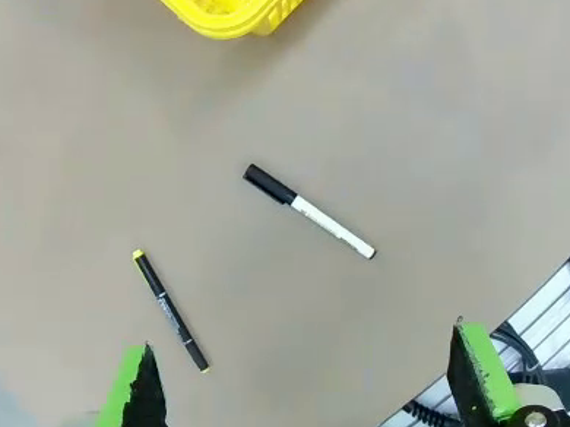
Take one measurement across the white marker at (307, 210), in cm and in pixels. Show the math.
Physical span ≈ 13.5 cm
Edges: (246, 170), (372, 254)
Apparent span = √((372 - 246)² + (254 - 170)²) = 151 px
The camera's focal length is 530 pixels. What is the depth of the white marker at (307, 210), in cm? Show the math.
Depth = focal length · physical span / apparent span = 530 · 13.5 / 151 = 47.4 cm
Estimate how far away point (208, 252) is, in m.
0.488
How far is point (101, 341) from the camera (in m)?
0.508
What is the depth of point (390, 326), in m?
0.471
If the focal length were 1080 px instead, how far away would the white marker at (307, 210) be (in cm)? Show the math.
Depth = focal length · physical span / apparent span = 1080 · 13.5 / 151 = 96.6 cm
